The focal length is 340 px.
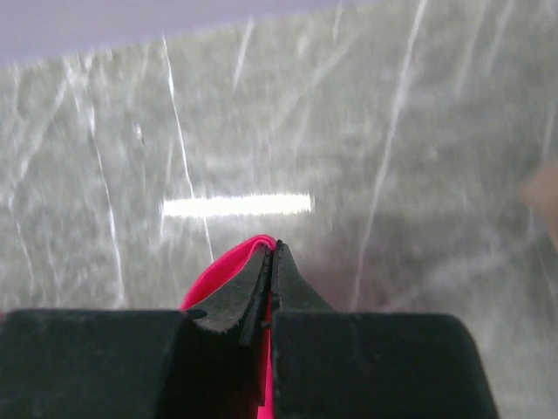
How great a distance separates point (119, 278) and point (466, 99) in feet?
1.203

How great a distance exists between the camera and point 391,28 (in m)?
0.281

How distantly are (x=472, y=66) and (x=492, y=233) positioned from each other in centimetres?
13.2

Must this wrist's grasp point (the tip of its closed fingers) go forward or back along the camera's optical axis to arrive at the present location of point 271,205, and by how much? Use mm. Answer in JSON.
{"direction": "forward", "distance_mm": 163}

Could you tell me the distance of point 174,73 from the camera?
0.333m

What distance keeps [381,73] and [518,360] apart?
0.830ft

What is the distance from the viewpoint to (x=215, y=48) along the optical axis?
1.054 feet

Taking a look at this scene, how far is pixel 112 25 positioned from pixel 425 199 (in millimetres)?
348

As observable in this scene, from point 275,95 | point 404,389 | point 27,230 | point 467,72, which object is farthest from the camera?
point 27,230

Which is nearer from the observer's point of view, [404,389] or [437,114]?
[404,389]

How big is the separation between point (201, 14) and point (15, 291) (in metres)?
0.374

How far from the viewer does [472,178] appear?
269 mm

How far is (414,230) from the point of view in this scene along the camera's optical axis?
0.923ft

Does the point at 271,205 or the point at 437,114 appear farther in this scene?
the point at 271,205

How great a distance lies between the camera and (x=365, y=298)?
11.54 inches

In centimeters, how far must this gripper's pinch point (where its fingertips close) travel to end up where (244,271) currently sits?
4.3

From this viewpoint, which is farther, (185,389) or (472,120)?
(472,120)

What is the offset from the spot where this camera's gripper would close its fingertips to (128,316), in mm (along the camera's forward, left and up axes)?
(-116, 10, 8)

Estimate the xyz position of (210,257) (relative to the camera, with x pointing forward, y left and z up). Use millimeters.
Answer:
(329, 72, -47)

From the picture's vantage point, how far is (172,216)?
1.111ft

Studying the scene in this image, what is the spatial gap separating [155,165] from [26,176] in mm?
171

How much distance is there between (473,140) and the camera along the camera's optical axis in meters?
0.268

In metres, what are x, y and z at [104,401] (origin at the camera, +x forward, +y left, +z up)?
(0.029, 0.015, -0.017)

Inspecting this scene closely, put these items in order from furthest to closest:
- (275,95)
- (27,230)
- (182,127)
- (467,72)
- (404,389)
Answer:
1. (27,230)
2. (182,127)
3. (275,95)
4. (467,72)
5. (404,389)

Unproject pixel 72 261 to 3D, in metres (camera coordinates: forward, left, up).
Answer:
(0.372, 0.234, -0.059)

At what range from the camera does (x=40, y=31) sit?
0.370 m

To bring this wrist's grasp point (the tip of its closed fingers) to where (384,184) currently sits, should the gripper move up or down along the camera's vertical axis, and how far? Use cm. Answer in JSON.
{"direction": "up", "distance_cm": 3.8}
